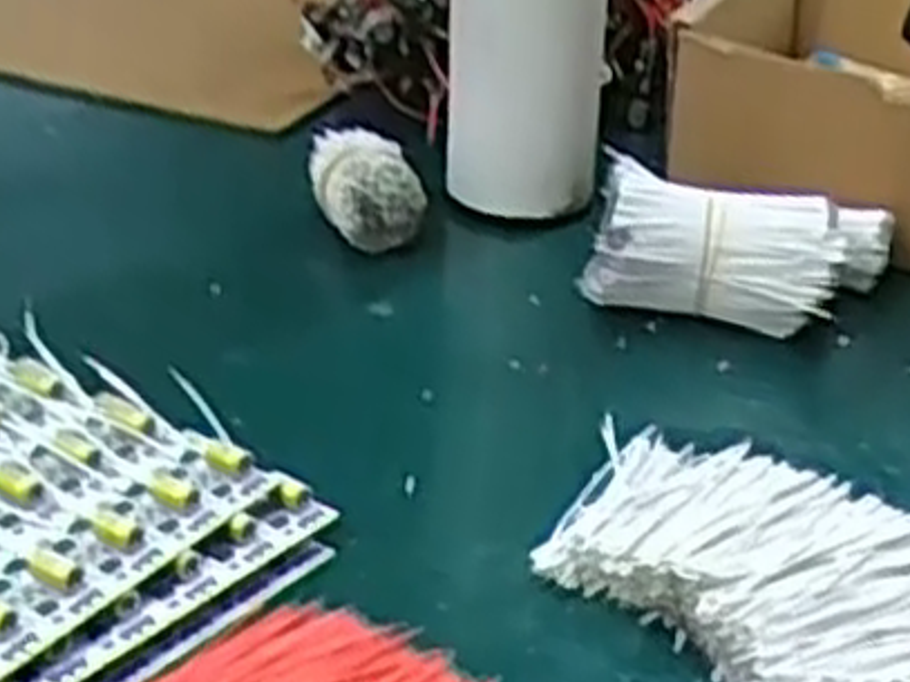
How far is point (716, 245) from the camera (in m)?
0.59
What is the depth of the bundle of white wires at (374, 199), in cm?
64.2
